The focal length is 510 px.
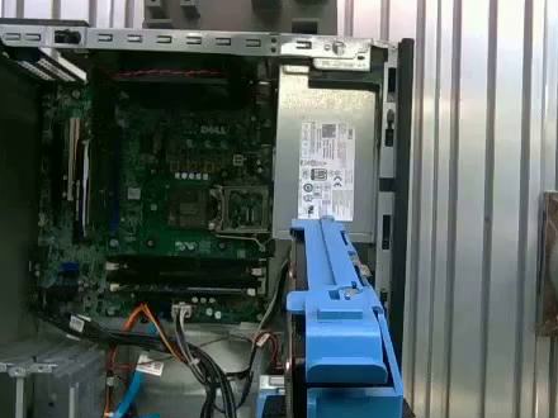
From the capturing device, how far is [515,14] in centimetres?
55.1

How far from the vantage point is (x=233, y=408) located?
1.692 feet

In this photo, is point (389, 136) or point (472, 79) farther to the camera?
point (472, 79)

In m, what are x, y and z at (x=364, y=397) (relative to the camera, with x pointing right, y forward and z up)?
(0.018, 0.105, -0.040)

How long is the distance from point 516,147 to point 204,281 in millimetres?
370

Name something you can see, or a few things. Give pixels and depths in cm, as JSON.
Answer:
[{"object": "power supply", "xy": [327, 164], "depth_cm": 39.1}]

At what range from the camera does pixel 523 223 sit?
21.41 inches

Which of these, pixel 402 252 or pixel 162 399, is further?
pixel 162 399

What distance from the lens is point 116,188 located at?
0.533 meters

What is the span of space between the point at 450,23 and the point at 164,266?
16.10 inches

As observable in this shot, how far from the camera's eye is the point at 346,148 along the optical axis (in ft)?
1.280

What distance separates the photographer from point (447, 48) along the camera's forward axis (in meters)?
0.552

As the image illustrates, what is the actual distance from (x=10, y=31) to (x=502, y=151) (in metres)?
0.480

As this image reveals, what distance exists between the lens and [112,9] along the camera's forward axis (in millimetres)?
564

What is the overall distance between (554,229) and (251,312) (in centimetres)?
34.1

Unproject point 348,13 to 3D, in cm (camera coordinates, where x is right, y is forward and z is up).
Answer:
(7.6, 55.6, 21.5)

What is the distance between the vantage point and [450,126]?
0.551 meters

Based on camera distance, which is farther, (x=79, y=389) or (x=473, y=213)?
(x=473, y=213)
